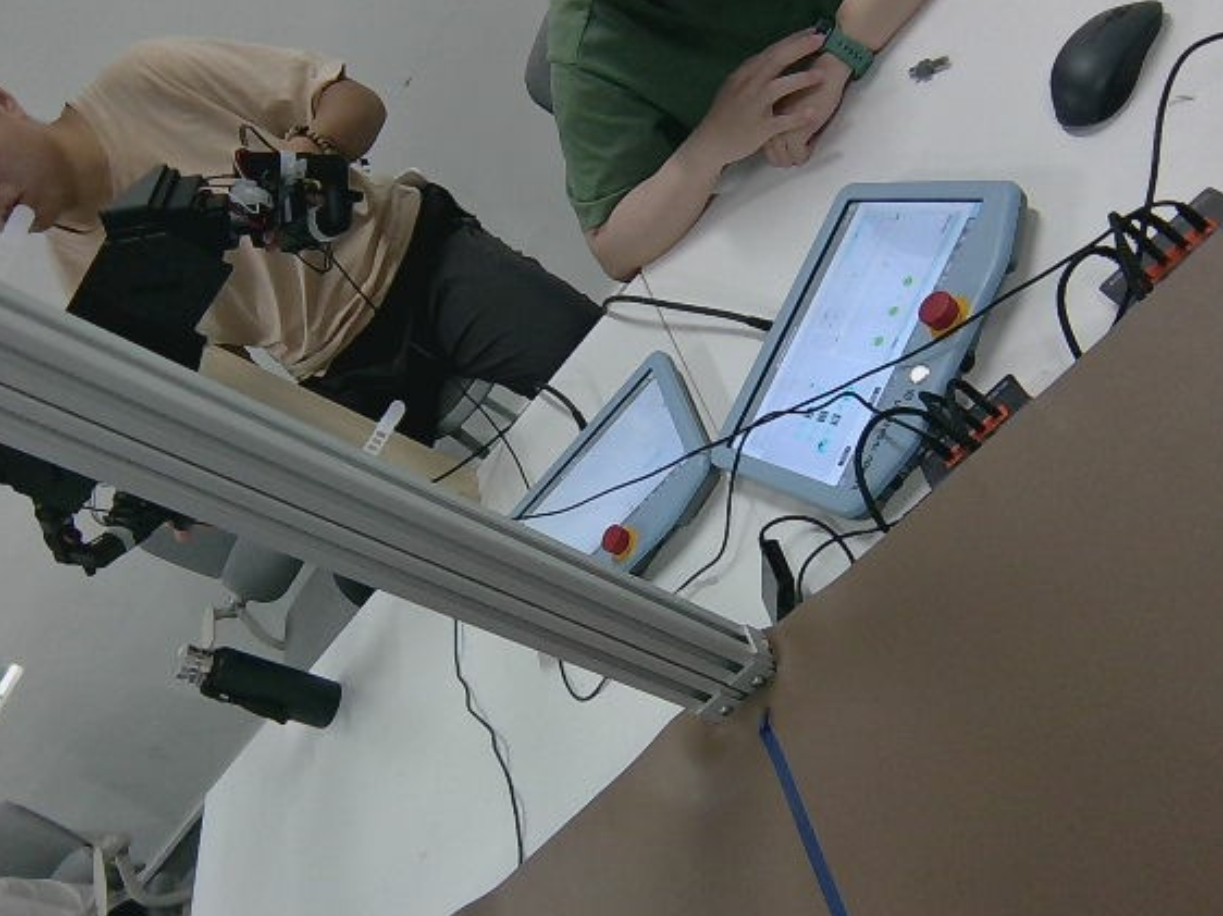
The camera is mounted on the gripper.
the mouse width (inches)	2.4
